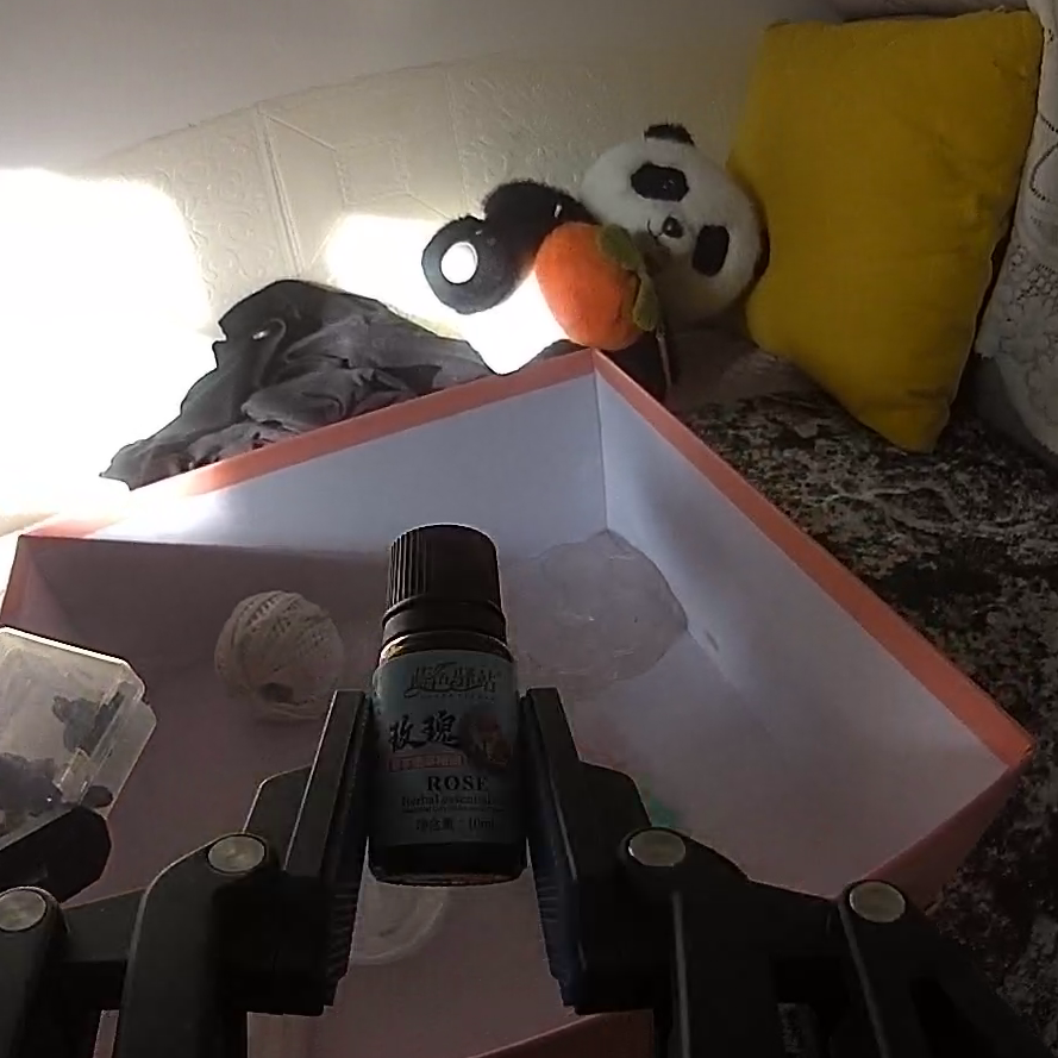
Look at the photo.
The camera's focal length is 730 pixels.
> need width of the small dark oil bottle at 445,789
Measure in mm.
23 mm wide.
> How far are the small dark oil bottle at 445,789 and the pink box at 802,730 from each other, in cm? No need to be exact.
Estimated: 23 cm.
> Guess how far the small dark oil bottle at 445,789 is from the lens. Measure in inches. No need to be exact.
Approximately 4 in.
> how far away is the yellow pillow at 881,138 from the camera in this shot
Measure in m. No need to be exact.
It's roughly 0.42 m from the lens.
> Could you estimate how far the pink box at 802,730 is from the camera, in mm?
It's roughly 269 mm from the lens.
